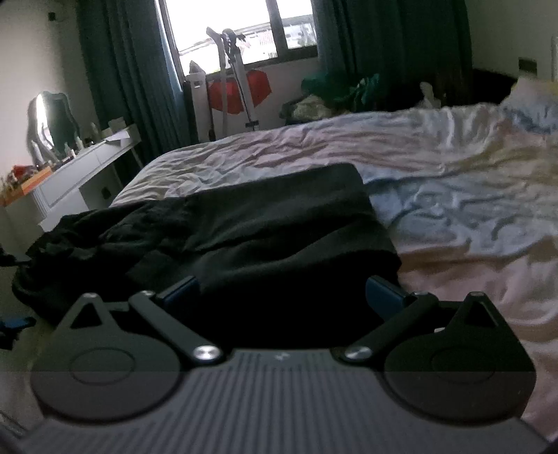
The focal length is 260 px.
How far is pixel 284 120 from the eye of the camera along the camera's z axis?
5.507 feet

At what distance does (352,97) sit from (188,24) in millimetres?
1469

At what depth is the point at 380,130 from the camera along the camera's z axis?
60.1 centimetres

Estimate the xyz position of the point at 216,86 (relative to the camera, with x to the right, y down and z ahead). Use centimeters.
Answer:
(-39.6, -77.1, 134.0)

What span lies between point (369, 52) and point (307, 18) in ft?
1.866

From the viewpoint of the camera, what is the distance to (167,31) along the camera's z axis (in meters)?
1.512

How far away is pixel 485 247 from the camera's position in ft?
0.828

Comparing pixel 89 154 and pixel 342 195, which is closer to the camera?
pixel 342 195

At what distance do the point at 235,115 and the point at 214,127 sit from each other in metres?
0.157

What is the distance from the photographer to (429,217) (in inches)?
12.64

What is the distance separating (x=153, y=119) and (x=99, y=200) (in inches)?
31.31

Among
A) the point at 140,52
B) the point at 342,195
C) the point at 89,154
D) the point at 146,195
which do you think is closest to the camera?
the point at 342,195

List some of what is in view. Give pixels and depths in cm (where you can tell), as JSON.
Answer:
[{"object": "wrinkled pale pink-and-blue bedsheet", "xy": [436, 175], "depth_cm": 40.5}, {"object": "bright window", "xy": [243, 28]}, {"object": "white drawer dressing table", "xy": [69, 178], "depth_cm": 104.9}]

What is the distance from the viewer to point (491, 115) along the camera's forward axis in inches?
24.22

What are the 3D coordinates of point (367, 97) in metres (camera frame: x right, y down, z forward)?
(0.450, -0.659, 1.246)

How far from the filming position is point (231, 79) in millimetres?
1284

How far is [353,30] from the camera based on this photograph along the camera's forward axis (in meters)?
1.327

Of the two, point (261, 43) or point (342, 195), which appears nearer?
point (342, 195)
